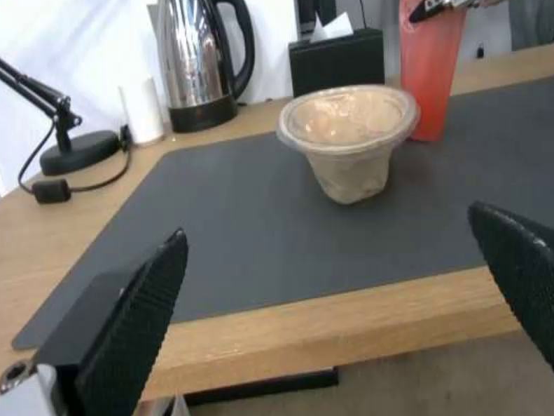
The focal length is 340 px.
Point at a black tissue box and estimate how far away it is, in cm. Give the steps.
Location: (345, 60)
Edges: (291, 68), (383, 55)
Apparent size = √((383 − 291)² + (68 − 55)²) = 93 px
True size ≈ 19.7 cm
Distance from the camera = focal length × true size / apparent size = 340 × 19.7 / 93 = 72.0 cm
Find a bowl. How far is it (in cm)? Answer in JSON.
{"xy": [347, 129], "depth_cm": 44.4}
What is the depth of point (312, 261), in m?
0.296
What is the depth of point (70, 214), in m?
0.475
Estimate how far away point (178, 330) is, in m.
0.256
